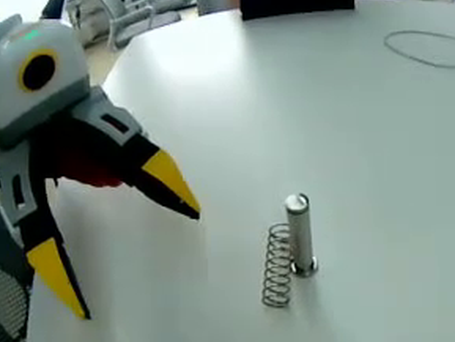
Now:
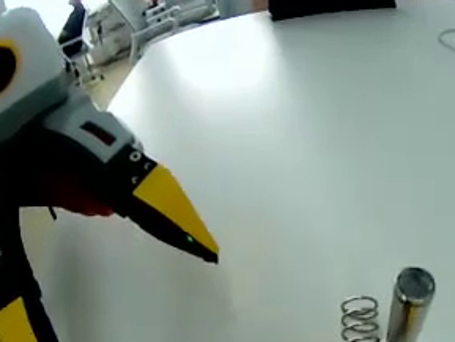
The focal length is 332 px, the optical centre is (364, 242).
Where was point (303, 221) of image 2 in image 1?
[252, 180]
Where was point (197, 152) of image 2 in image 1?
[177, 131]
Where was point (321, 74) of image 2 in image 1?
[278, 71]
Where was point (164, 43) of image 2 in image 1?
[146, 36]
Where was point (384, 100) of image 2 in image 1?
[325, 93]
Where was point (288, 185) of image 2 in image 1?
[244, 156]
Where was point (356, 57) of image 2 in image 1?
[309, 56]
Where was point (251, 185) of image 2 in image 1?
[216, 156]
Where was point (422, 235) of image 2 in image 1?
[335, 190]
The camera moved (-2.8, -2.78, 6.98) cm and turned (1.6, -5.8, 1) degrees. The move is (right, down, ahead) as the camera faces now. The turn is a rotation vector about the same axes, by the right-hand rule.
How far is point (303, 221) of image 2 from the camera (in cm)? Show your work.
In image 1: (252, 180)
Lens distortion: too large to triangulate
Estimated depth ≈ 17.9 cm
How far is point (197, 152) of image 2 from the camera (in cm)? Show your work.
In image 1: (177, 131)
Lens distortion: too large to triangulate
Estimated depth ≈ 22.2 cm
